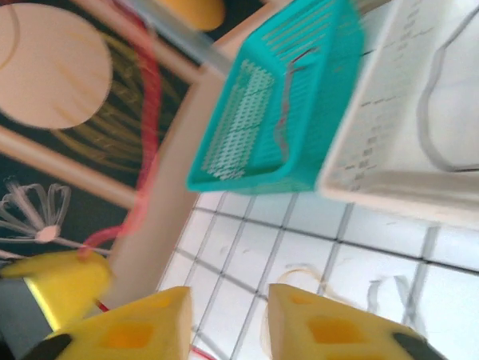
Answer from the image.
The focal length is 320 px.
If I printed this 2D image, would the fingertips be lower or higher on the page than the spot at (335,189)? Lower.
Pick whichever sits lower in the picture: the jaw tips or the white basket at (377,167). The jaw tips.
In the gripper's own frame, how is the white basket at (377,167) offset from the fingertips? Right by 17.5 centimeters, down by 7.1 centimeters, forward by 26.6 centimeters.
